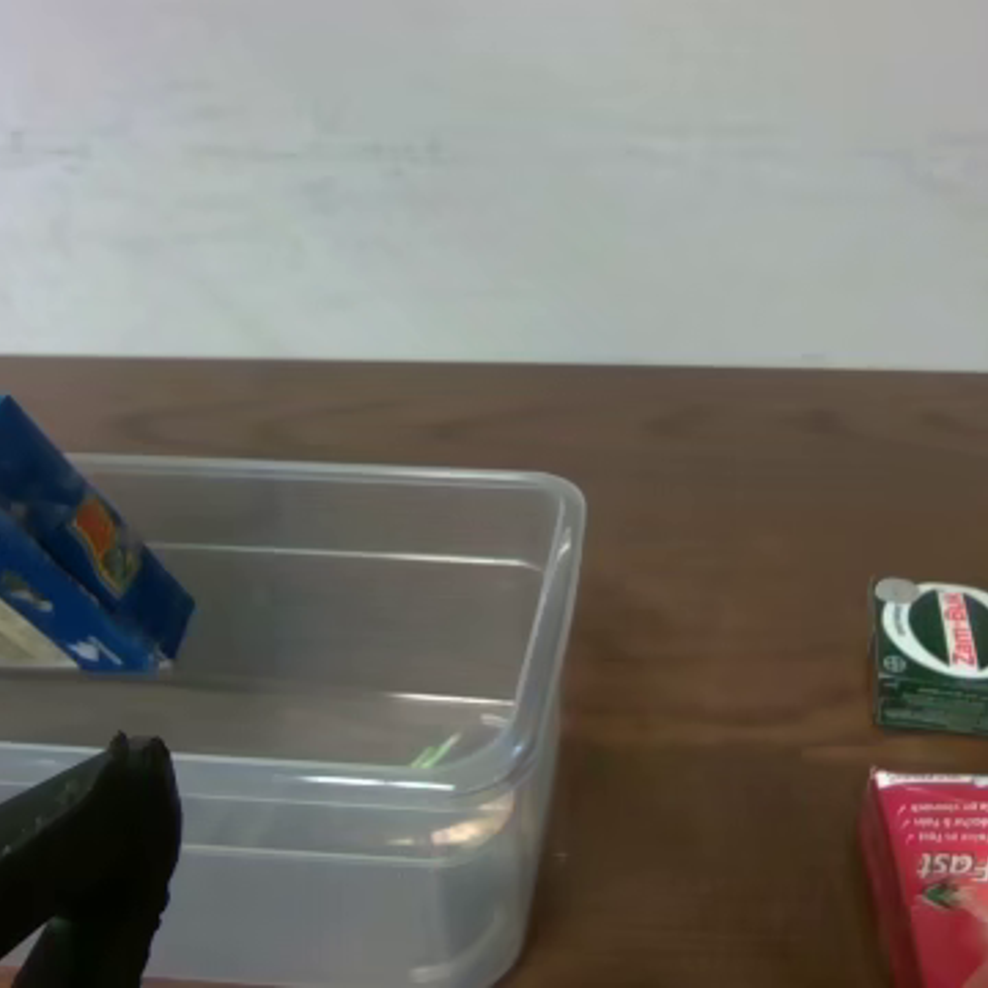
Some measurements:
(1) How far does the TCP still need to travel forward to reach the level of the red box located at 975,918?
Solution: 9 cm
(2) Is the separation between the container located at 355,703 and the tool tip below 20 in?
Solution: yes
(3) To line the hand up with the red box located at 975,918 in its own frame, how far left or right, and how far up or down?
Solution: right: 9 cm / down: 12 cm
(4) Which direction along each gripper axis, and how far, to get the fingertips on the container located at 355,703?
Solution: left: 10 cm / down: 14 cm / forward: 20 cm
